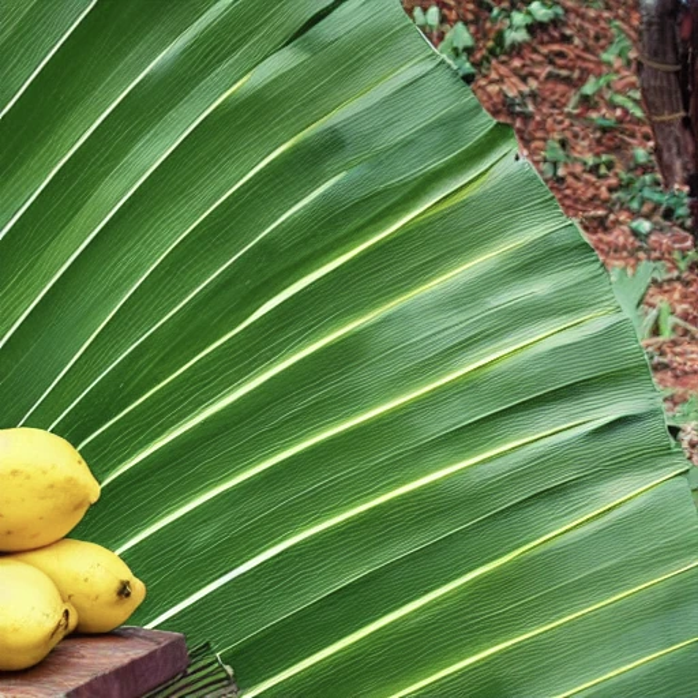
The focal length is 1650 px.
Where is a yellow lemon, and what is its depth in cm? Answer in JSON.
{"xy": [89, 582], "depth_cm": 108.8}
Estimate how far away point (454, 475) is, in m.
1.387
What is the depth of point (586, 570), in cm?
140.5
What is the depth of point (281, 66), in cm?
135.2
